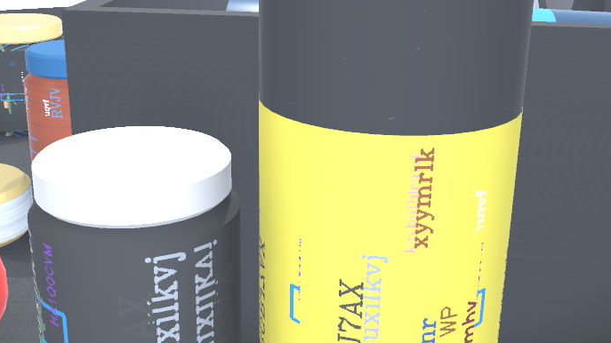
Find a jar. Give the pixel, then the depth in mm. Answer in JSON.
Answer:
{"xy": [137, 259], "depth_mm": 258}

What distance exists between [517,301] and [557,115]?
89 millimetres

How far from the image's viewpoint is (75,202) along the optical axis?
0.26 m

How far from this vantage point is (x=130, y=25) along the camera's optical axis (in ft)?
1.11

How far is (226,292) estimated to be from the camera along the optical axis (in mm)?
285

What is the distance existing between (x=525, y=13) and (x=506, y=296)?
16.8cm

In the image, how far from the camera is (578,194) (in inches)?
13.73

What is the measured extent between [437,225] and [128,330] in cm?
10.7

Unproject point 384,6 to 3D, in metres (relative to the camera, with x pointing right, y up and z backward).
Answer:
(0.022, 0.045, -0.219)

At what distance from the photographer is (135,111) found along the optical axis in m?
0.35

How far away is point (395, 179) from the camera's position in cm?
23.5

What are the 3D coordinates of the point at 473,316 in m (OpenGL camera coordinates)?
(0.054, -0.047, -0.261)

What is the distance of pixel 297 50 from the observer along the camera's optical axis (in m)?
0.23

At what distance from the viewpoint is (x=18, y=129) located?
2.386 feet
